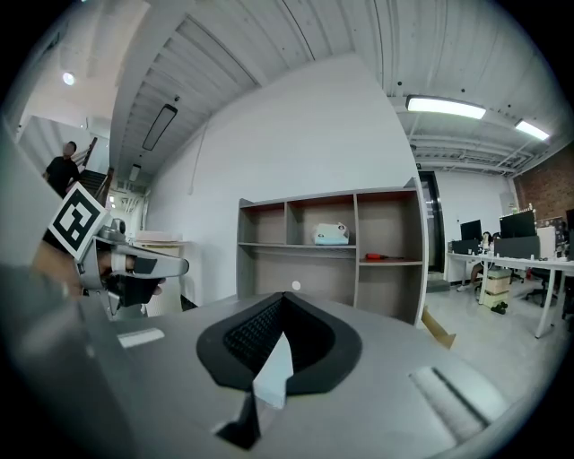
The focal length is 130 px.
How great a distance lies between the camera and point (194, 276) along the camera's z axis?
3.870 ft

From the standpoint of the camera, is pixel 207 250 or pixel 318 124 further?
pixel 207 250

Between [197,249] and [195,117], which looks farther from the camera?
[195,117]

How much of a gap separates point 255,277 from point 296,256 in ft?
1.06

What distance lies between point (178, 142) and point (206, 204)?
7.031ft

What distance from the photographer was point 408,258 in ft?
1.49

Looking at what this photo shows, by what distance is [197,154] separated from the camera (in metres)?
1.44

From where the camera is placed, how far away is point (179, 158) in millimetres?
1810

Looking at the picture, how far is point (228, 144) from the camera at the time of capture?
1.13m

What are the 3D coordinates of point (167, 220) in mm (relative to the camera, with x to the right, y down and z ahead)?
(-1852, -109, 1709)

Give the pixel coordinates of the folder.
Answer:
(273, 368)

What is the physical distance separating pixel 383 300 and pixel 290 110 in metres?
1.35

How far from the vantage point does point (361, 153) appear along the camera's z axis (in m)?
0.62

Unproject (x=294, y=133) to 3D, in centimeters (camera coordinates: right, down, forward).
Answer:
(5.3, -64.5, 81.3)

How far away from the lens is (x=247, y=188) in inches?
36.84

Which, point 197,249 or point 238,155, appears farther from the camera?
point 197,249

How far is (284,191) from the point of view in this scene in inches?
31.46

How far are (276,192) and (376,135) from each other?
2.196 ft
